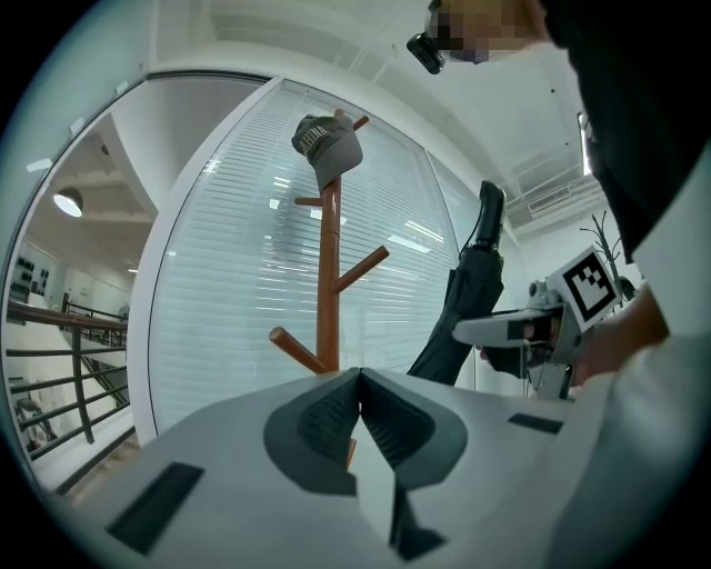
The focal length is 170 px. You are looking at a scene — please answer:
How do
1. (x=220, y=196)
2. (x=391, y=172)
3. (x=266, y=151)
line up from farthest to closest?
(x=391, y=172), (x=266, y=151), (x=220, y=196)

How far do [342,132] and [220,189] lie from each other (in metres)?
0.317

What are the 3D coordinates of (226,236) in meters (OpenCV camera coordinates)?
(-0.282, -0.105, 0.305)

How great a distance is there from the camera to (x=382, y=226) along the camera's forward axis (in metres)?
0.542

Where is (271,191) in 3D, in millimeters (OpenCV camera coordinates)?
(-220, -242, 379)

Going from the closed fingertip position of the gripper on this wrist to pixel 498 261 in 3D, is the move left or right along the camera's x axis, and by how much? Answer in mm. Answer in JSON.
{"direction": "right", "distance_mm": 166}

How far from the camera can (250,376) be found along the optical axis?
27.0cm

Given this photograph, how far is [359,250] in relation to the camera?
0.470 m

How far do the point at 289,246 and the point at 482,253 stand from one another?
1.217ft

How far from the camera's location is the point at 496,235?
0.176 metres

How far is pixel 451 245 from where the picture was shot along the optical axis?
75.8 cm

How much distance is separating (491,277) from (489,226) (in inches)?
2.85

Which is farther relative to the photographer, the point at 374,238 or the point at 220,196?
the point at 374,238

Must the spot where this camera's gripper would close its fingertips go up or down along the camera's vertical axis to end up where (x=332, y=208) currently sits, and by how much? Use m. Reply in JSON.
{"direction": "up", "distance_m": 0.183}

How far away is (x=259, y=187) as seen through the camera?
0.364 m

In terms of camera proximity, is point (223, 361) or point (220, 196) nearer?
point (223, 361)

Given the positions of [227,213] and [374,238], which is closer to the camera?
[227,213]

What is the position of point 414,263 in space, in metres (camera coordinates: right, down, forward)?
(0.210, -0.073, 0.574)

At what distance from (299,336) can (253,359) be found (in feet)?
0.338

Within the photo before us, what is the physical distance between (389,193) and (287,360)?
0.658 metres

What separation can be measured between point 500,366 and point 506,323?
3.61 inches

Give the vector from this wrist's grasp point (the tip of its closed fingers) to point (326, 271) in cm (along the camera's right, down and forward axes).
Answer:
(-5.0, -7.1, 12.6)

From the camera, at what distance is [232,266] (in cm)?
30.1

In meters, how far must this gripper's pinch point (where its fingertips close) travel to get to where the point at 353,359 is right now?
0.302

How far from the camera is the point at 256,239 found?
33.7cm

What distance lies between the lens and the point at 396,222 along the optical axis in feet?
1.909

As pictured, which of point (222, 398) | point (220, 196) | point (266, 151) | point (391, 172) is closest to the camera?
point (222, 398)
